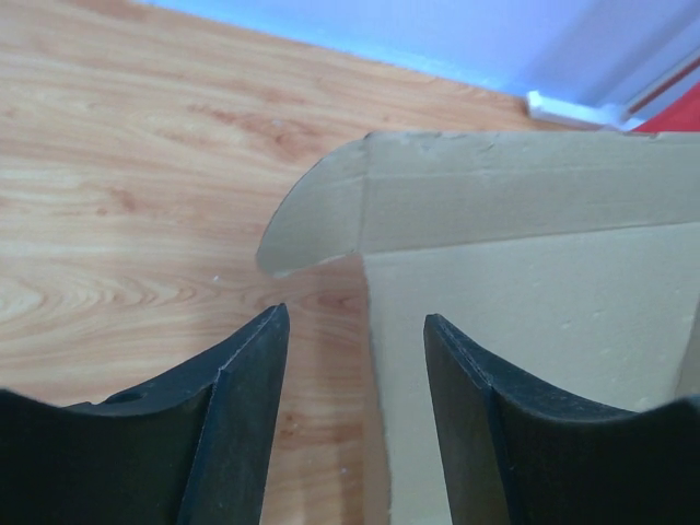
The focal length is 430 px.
The z-distance from the camera to point (178, 230) is 357 mm.
The 3D distance between point (209, 502) and point (301, 510) comes to 267 mm.
Between point (301, 510) and point (12, 420), the more distant from the lens is point (301, 510).
The estimated depth of point (48, 197) from the camera is 327 mm.
